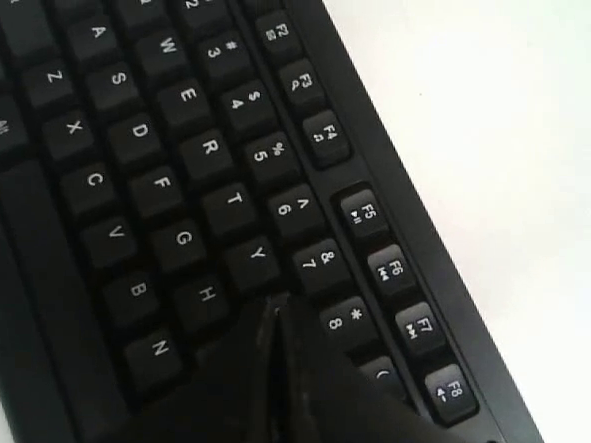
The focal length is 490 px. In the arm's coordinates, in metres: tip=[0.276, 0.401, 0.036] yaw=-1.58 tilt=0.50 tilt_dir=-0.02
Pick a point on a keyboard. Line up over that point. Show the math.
Keyboard: at (169, 162)
Spot straight below the gripper: (273, 347)
Error right in the image ≈ -0.034 m
Error up in the image ≈ 0.056 m
Image right, in the arm's axes = (cos(yaw), sin(yaw)) = (cos(-1.58), sin(-1.58)) = (-0.009, -1.000)
Image up, in the arm's axes = (-sin(yaw), cos(yaw)) = (1.000, -0.009)
Move = error right × image right + error up × image up = -0.034 × (-0.009, -1.000) + 0.056 × (1.000, -0.009) = (0.056, 0.033) m
New position = tip + move = (0.276, 0.401) + (0.056, 0.033) = (0.332, 0.434) m
Length of the move = √(0.056² + 0.033²) = 0.065 m
Already lined up (within 0.02 m)? 0.065 ≥ 0.02, so no
